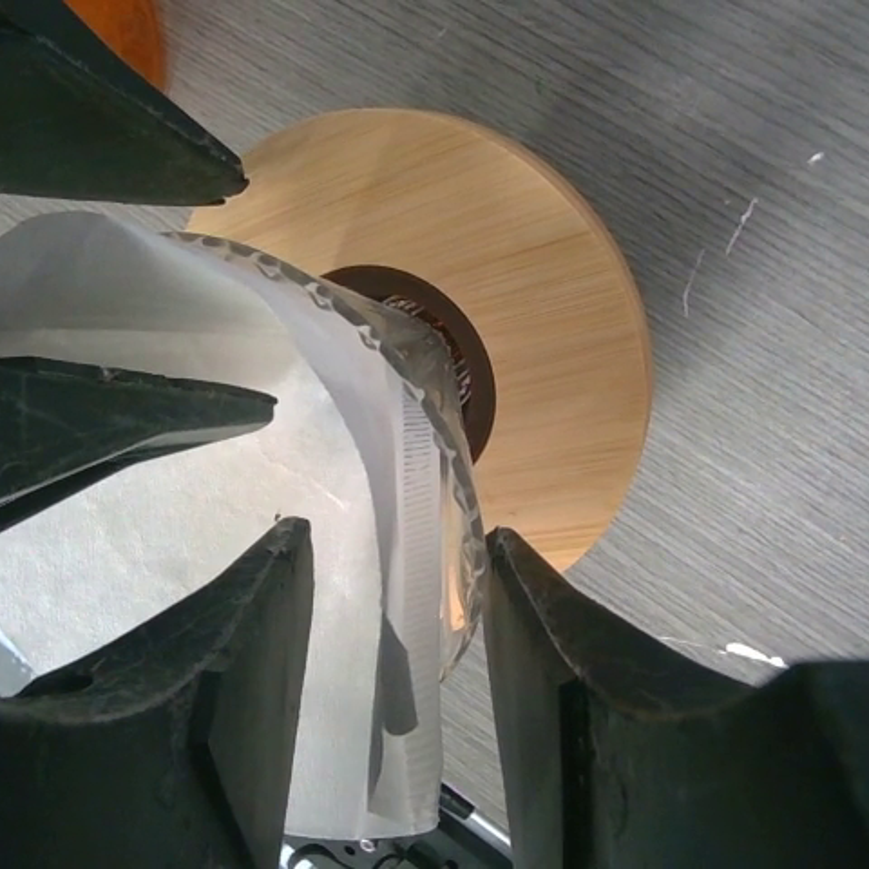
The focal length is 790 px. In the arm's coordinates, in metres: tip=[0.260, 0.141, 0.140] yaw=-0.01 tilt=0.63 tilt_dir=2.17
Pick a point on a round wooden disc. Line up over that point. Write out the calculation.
Round wooden disc: at (395, 189)
Going straight down, the gripper lands at: (456, 472)
Offset right in the image ≈ -0.014 m
Offset up in the image ≈ 0.061 m
Image right, in the arm's axes = (cos(yaw), sin(yaw)) = (cos(-0.01), sin(-0.01)) = (1.000, -0.010)
Image up, in the arm's axes = (-sin(yaw), cos(yaw)) = (0.010, 1.000)
Move = offset right · image right + offset up · image up = -0.014 · (1.000, -0.010) + 0.061 · (0.010, 1.000) = (-0.013, 0.061) m
Target = tip + move = (0.260, 0.141) + (-0.013, 0.061) = (0.247, 0.202) m
Distance to move = √((-0.013)² + 0.061²) = 0.062 m
Lined up to begin with (within 0.02 m)? 0.062 ≥ 0.02, so no
